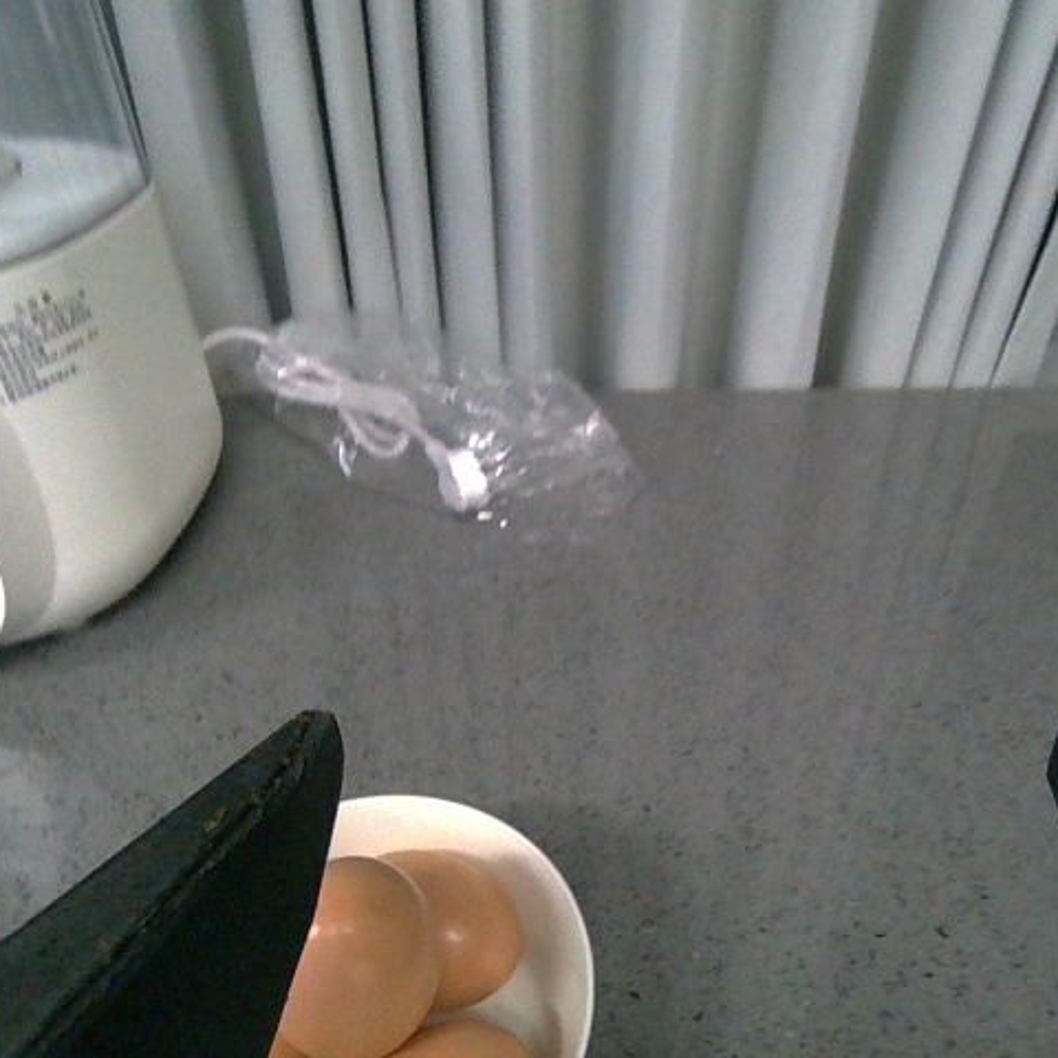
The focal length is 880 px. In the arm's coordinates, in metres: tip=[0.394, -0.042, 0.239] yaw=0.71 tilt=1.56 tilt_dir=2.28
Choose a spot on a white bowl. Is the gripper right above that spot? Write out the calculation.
White bowl: pixel (554, 944)
Where the gripper would land: below the picture
Error right in the picture ~ -0.022 m
Error up in the picture ~ 0.074 m
Picture right, in the arm's axes = (cos(yaw), sin(yaw)) = (cos(0.71), sin(0.71)) = (0.758, 0.652)
Picture up, in the arm's axes = (-sin(yaw), cos(yaw)) = (-0.652, 0.758)
Move = error right * picture right + error up * picture up = -0.022 * (0.758, 0.652) + 0.074 * (-0.652, 0.758) = (-0.065, 0.042) m
Target = tip + move = (0.394, -0.042) + (-0.065, 0.042) = (0.329, 0.000) m
Length of the move = sqrt((-0.065)**2 + 0.042**2) = 0.077 m
Lined up (within 0.02 m)? 0.077 >= 0.02, so no
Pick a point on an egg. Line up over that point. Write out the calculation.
Egg: pixel (355, 962)
Where the gripper would land: below the picture
Error right in the picture ~ -0.064 m
Error up in the picture ~ 0.046 m
Picture right, in the arm's axes = (cos(yaw), sin(yaw)) = (cos(0.71), sin(0.71)) = (0.758, 0.652)
Picture up, in the arm's axes = (-sin(yaw), cos(yaw)) = (-0.652, 0.758)
Move = error right * picture right + error up * picture up = -0.064 * (0.758, 0.652) + 0.046 * (-0.652, 0.758) = (-0.079, -0.007) m
Target = tip + move = (0.394, -0.042) + (-0.079, -0.007) = (0.315, -0.049) m
Length of the move = sqrt((-0.079)**2 + (-0.007)**2) = 0.079 m
Lined up before the move (within 0.02 m)? 0.079 >= 0.02, so no
